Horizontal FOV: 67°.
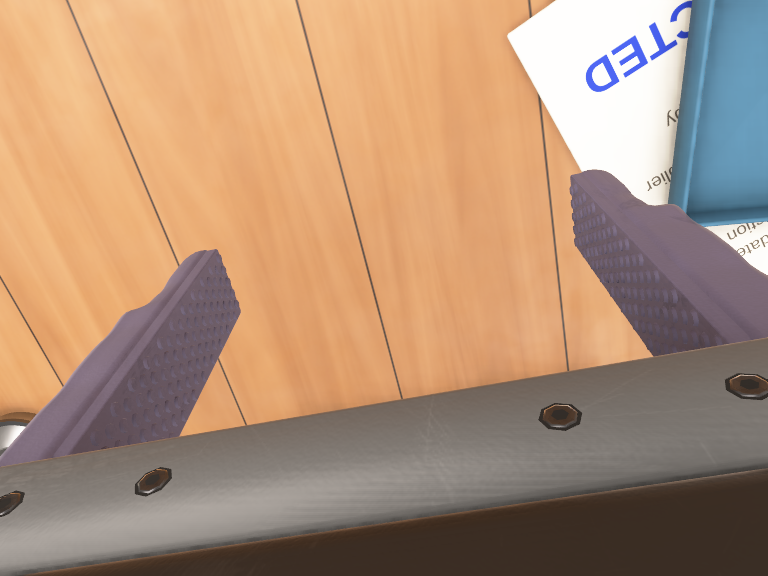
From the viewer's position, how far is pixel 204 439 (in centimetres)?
7.9

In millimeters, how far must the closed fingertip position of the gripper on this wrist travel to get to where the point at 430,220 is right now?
184

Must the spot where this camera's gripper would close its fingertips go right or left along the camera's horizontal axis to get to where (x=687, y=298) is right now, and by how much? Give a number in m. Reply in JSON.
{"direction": "right", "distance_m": 0.050}

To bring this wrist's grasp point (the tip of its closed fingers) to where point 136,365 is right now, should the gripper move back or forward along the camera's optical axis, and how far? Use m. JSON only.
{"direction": "back", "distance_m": 0.057}

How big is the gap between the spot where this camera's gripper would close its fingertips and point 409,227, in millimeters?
184

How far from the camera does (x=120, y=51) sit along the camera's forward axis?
32.4 cm

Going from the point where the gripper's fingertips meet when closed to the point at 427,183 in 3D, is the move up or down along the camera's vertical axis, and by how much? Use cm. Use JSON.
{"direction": "up", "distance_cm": 5.0}

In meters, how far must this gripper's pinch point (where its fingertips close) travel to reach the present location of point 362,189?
0.178

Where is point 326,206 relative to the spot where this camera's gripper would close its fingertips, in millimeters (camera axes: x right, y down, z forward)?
(-39, -38, 177)

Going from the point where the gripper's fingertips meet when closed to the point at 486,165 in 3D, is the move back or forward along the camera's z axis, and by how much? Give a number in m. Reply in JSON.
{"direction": "forward", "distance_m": 0.163}

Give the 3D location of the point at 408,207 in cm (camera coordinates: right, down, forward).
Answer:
(1.5, -5.0, 36.1)

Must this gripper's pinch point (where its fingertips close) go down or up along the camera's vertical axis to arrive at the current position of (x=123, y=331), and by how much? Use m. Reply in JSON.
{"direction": "down", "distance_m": 0.024}

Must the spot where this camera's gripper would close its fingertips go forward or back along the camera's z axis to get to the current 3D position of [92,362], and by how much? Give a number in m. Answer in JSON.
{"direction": "back", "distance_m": 0.054}

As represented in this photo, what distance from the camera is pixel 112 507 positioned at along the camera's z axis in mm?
71

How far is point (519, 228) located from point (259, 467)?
1.040 ft

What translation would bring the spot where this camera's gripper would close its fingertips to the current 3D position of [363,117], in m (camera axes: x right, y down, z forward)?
(-0.015, -0.085, 0.152)

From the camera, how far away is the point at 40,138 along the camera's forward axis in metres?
0.346

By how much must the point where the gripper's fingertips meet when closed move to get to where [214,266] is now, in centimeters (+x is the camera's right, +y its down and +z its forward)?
(-5.6, 0.6, -0.4)

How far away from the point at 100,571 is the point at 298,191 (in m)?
0.310
